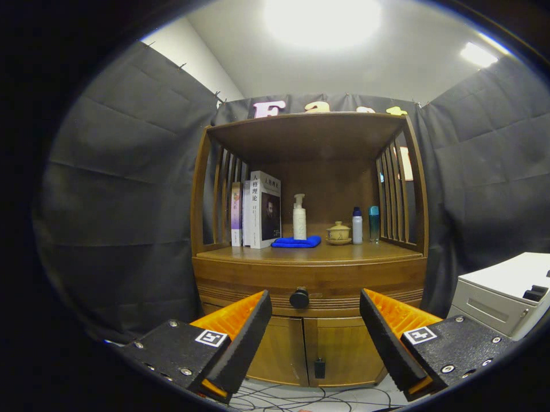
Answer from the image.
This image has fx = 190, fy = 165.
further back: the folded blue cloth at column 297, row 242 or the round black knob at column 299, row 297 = The folded blue cloth.
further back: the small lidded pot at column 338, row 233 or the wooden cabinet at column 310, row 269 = The small lidded pot.
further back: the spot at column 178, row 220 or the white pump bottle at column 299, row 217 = The spot at column 178, row 220.
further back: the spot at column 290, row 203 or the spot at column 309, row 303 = The spot at column 290, row 203.
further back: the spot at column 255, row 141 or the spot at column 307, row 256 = The spot at column 255, row 141.
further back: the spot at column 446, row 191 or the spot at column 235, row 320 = The spot at column 446, row 191.
